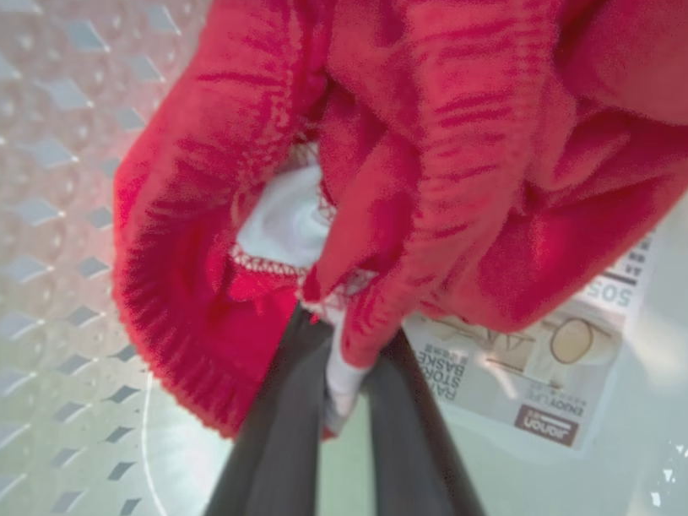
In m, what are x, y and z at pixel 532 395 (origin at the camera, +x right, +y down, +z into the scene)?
(0.057, 0.042, 0.127)

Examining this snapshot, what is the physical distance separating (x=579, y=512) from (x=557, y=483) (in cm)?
1.1

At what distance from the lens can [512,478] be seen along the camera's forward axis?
0.423 ft

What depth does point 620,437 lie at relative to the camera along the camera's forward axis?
0.410 feet

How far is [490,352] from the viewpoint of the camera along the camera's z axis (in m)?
0.128

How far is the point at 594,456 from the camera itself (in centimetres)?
12.6

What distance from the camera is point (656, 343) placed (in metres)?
0.122

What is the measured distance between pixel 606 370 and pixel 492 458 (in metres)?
0.044

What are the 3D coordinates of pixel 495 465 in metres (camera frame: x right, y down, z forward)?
(0.047, 0.065, 0.130)

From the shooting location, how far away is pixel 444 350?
130mm

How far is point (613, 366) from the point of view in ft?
0.407

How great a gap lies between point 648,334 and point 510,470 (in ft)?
0.192

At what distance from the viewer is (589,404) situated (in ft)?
0.412

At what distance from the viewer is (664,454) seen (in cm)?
12.4

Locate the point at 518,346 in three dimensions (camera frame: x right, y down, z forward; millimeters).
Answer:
(53, 27, 127)
